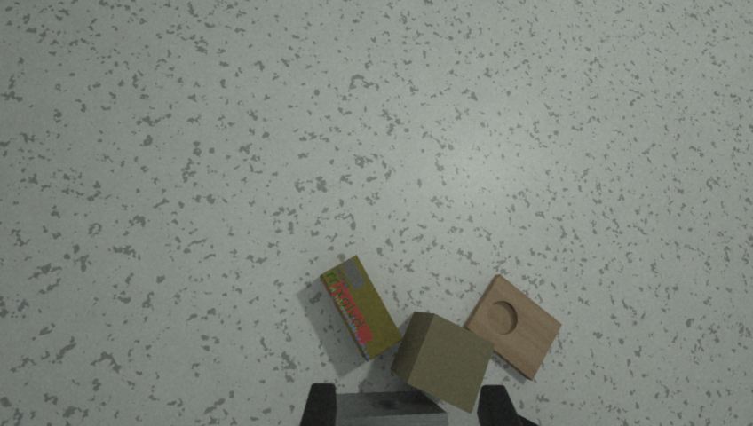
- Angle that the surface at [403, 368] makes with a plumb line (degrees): 0
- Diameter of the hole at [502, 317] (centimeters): 3
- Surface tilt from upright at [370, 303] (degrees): 90
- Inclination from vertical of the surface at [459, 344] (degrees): 90
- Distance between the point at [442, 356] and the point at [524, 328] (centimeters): 10
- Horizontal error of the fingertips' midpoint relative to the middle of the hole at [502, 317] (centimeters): 12
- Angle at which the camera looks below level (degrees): 73
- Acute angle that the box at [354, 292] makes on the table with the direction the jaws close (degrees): 60
